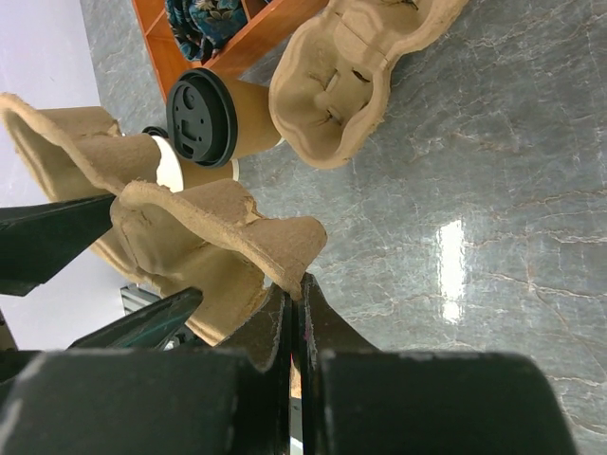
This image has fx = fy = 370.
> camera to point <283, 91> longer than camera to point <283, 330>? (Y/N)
Y
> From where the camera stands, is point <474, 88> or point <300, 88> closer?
point <474, 88>
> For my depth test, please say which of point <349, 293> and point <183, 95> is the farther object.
point <349, 293>
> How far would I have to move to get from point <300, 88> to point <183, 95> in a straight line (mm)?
104
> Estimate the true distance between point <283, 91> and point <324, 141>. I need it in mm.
59
